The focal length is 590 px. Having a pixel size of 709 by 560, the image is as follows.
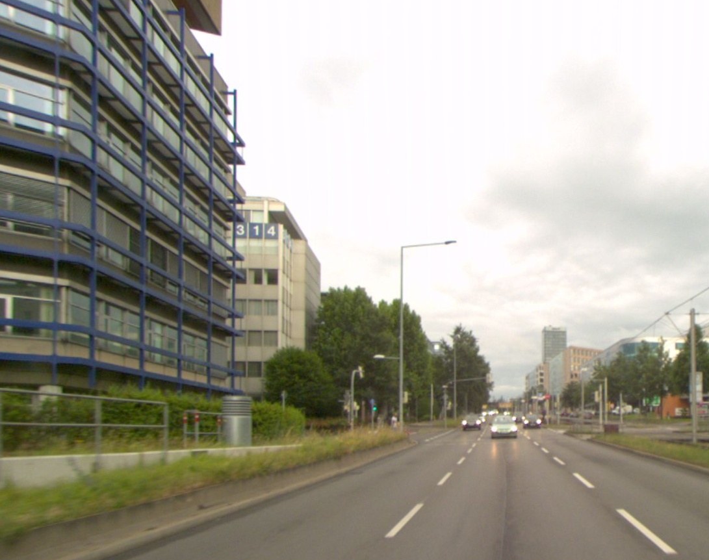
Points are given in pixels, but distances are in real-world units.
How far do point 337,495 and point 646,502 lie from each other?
22.5 ft

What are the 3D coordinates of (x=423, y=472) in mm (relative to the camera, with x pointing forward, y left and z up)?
(17060, -1996, -5633)

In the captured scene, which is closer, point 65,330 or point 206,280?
point 65,330

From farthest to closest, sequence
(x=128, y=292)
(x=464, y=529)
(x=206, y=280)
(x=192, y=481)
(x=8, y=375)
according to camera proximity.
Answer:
(x=206, y=280), (x=128, y=292), (x=8, y=375), (x=192, y=481), (x=464, y=529)

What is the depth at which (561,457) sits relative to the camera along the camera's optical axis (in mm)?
19889

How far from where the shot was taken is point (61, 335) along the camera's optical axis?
85.2ft

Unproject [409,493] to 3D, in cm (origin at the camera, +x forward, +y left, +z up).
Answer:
(1266, -118, -465)

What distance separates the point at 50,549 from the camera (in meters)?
7.51

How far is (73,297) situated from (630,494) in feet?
79.4

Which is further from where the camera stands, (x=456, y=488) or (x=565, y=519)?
(x=456, y=488)

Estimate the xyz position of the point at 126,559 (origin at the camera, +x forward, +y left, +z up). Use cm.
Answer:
(785, 280, -352)

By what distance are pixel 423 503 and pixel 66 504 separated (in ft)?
18.6

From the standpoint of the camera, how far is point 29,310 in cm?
3105

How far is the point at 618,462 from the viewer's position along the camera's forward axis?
55.9 ft

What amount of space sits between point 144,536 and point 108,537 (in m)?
0.62

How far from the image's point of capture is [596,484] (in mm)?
12018

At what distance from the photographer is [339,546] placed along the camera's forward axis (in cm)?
771

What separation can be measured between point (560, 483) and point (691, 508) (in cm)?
444

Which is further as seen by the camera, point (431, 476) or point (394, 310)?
point (394, 310)

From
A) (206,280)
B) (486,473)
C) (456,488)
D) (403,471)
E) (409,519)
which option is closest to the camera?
(409,519)

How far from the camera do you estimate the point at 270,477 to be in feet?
44.7

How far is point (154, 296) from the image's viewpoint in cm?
3120

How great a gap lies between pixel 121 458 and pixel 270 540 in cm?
502
